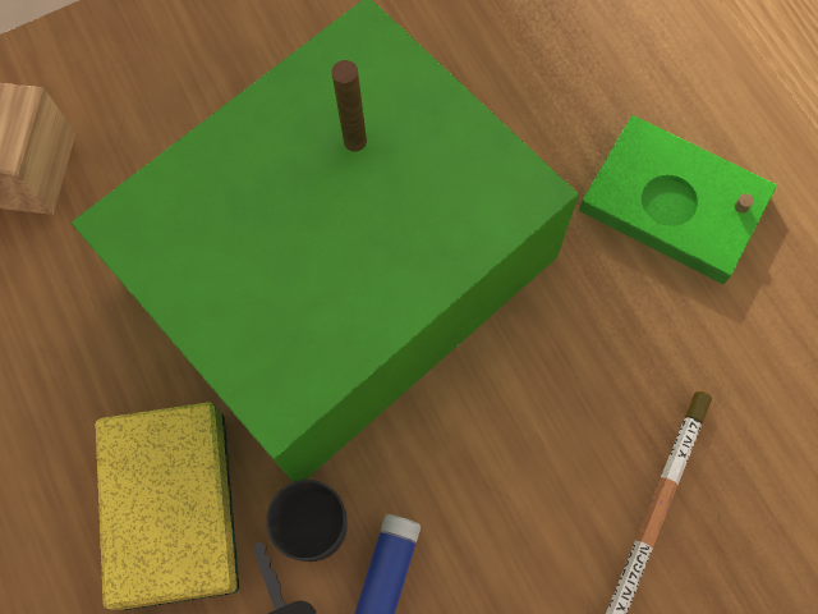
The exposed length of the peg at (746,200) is 0.8 cm.
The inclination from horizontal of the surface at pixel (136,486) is 0 degrees.
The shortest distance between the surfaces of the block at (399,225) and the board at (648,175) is 2.7 cm.
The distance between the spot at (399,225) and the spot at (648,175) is 15.3 cm.
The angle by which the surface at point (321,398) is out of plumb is 90 degrees.
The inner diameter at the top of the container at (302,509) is 3.4 cm.
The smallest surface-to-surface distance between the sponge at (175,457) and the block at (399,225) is 0.4 cm.
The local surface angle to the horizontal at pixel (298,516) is 0 degrees.
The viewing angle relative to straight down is 19 degrees.
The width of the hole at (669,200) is 2.9 cm.
